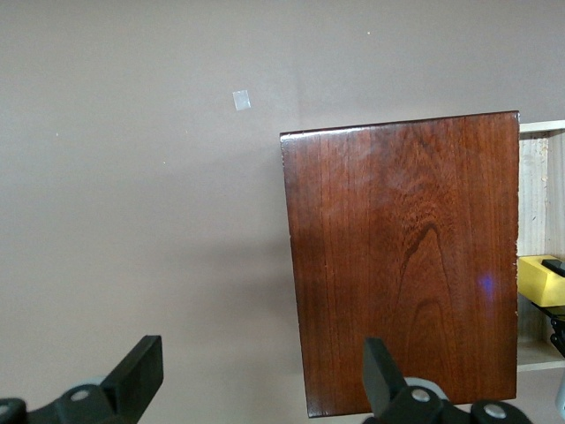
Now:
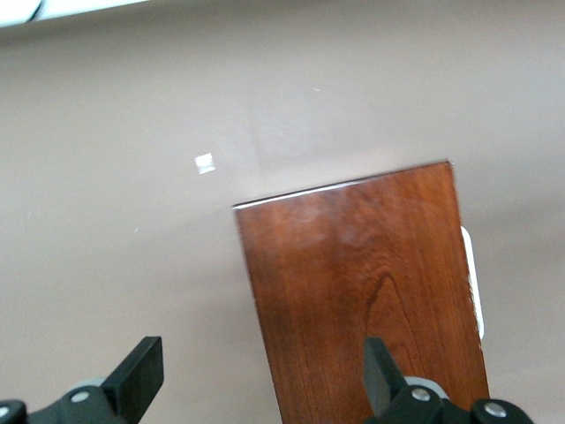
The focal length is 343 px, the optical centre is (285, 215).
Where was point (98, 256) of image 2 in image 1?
[122, 185]
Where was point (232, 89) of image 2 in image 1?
[279, 22]
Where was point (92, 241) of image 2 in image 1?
[117, 169]
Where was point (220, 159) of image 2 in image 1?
[257, 97]
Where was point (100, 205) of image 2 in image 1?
[128, 132]
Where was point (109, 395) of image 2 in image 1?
on the gripper
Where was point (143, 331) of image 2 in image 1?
[161, 267]
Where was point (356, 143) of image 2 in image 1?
[402, 96]
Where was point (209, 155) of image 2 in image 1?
[246, 91]
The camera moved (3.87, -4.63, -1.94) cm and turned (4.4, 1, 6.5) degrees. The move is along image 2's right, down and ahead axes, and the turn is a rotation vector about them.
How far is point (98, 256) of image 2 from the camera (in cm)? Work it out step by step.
Match in image 1: (122, 185)
Lens distortion: small
Corrected for the turn = (122, 185) rotated by (-4.4, -1, -6.5) degrees = (114, 230)
Parallax in y = 230 - 256 = -26 px
Pixels from centre = 230 - 215 = 15 px
Depth = (focal length * move down - pixels from centre * move ahead) / parallax = (343 * (-4.63) - 15 * (-1.94)) / (-26) = (-1588.09 - (-29.1)) / (-26) = -1558.99 / (-26) = 60.0 cm
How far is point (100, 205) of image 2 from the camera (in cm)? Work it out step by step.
Match in image 1: (128, 132)
Lens distortion: small
Corrected for the turn = (128, 132) rotated by (-4.4, -1, -6.5) degrees = (116, 177)
Parallax in y = 177 - 205 = -28 px
Pixels from centre = 177 - 215 = -38 px
Depth = (focal length * move down - pixels from centre * move ahead) / parallax = (343 * (-4.63) - (-38) * (-1.94)) / (-28) = (-1588.09 - 73.72) / (-28) = -1661.81 / (-28) = 59.4 cm
